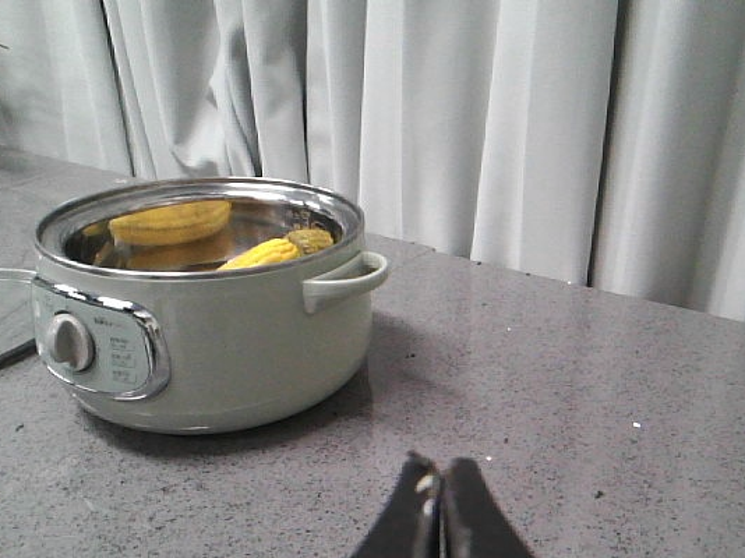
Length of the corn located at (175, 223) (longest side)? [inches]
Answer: 4.0 inches.
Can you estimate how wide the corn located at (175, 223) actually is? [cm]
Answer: 3.2 centimeters.
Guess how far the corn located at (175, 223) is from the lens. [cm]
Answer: 60.1 centimeters.
